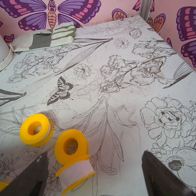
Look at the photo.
For the arm to point straight at the yellow spool at <77, 173>, its up/down shift in the gripper's own frame is 7.0 cm down.
The lateral move that lines the hand up with the yellow spool at <77, 173> is 2.6 cm left.
